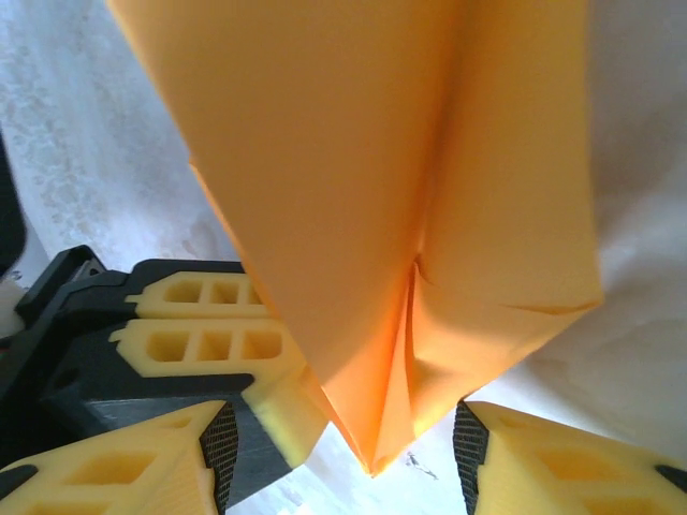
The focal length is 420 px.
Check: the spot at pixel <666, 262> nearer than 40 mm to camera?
no
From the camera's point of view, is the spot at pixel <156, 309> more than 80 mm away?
yes
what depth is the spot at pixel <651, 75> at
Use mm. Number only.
61
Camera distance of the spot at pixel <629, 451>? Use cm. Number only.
6.7
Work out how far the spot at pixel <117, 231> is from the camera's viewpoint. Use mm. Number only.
287
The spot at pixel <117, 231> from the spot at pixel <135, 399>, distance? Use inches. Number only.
9.0
